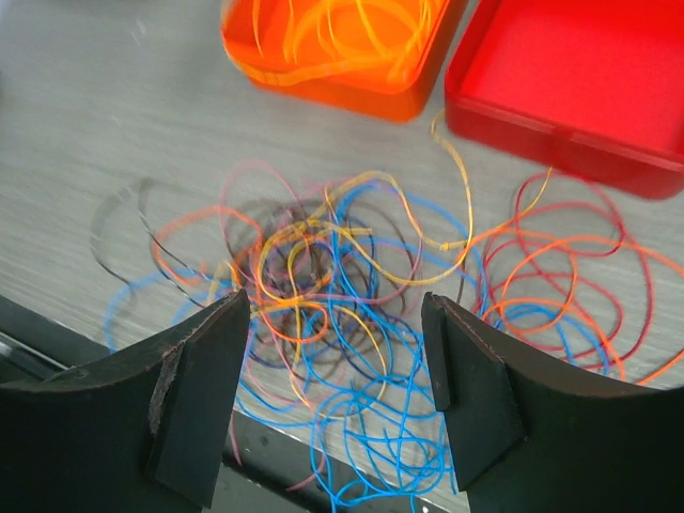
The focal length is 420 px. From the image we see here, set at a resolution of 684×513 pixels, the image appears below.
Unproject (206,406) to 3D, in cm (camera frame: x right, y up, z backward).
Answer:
(-3.5, -3.9, -10.7)

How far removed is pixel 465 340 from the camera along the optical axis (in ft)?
0.348

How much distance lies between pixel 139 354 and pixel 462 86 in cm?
34.0

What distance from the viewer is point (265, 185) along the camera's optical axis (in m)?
0.383

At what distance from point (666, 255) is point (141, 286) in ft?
1.413

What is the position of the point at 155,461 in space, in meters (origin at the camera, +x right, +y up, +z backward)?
(-0.035, -0.039, -0.078)

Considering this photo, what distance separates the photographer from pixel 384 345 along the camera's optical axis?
32.4 cm

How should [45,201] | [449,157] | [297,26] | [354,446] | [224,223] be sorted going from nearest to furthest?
[354,446], [449,157], [224,223], [297,26], [45,201]

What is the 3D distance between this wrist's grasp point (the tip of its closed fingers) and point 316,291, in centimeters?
18.2

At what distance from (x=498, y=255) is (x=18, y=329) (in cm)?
46.8

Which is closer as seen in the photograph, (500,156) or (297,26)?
(500,156)

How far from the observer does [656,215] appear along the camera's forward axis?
0.979 feet

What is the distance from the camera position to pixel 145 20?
0.468 meters

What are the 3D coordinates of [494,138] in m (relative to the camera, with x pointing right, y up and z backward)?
(0.116, 0.091, -0.321)

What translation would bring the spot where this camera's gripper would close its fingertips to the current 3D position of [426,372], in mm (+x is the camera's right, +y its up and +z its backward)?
(65, -69, -163)

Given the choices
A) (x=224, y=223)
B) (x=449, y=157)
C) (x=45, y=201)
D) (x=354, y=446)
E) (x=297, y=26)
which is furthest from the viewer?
(x=45, y=201)

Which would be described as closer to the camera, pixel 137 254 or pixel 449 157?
pixel 449 157

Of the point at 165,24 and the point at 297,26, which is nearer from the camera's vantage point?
the point at 297,26

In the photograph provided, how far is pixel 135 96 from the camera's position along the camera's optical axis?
1.466 feet

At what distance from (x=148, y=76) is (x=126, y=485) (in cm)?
47.7

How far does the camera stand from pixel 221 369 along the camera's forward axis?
119mm

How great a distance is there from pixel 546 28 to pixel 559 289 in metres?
0.219

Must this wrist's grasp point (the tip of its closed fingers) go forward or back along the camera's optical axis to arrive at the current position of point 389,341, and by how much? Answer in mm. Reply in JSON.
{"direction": "forward", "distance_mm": 175}

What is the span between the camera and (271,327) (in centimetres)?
31.4

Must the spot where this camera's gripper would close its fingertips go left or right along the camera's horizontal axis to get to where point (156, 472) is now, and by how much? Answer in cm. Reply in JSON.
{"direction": "left", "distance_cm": 3.3}

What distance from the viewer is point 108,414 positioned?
0.205ft

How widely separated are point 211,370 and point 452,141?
29.7cm
